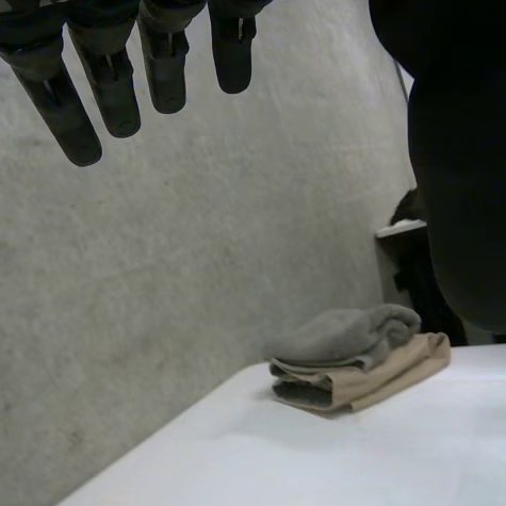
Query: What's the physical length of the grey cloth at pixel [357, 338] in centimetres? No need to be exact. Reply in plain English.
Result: The estimated length of the grey cloth at pixel [357, 338] is 25cm.
